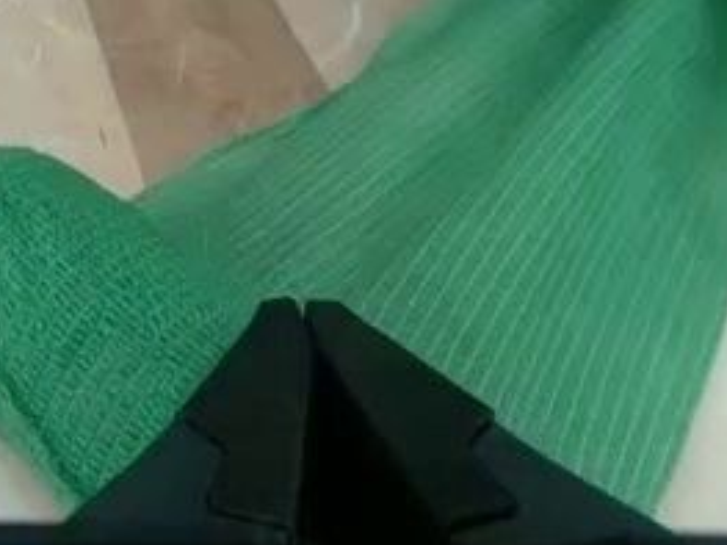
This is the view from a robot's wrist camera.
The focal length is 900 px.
<question>Compute the depth of point <275, 493> in camera coordinates. Use centimetres. Roughly is fine.</question>
<answer>6 centimetres</answer>
<question>Distance of point <581, 485> from the lens? Use centimetres. Roughly is fine.</question>
<answer>7 centimetres</answer>
<question>For this image, determine the depth of point <476, 444>. Use centimetres. Roughly is fine.</question>
<answer>7 centimetres</answer>
<question>So how far away from us is point <275, 518> in this picture? Use centimetres. Roughly is fine.</question>
<answer>6 centimetres</answer>
<question>Depth estimate for point <507, 460>, please. Use centimetres. Roughly is fine.</question>
<answer>7 centimetres</answer>
<question>Could you work out the distance between point <581, 485> and point <275, 518>? Use centimetres. Roughly is fine.</question>
<answer>2 centimetres</answer>
<question>Say how far point <158, 463> is from point <275, 493>. Use centimetres. Roughly is fine.</question>
<answer>1 centimetre</answer>
